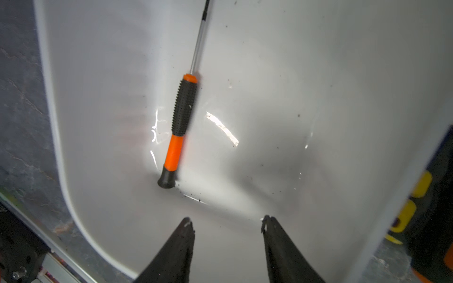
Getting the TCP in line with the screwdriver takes 3.1 cm left and 6.8 cm up.
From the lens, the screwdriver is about 12.1 cm away.
